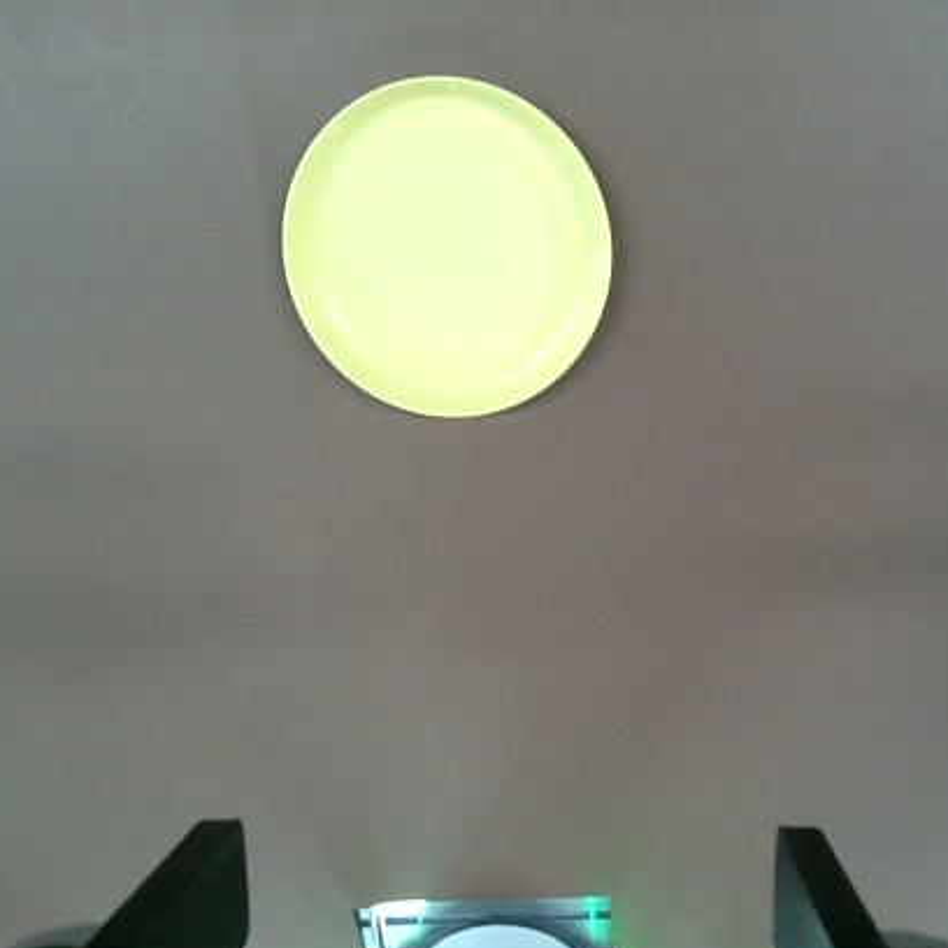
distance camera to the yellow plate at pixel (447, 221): 51.2 cm.
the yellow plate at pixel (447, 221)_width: 18.4 cm.
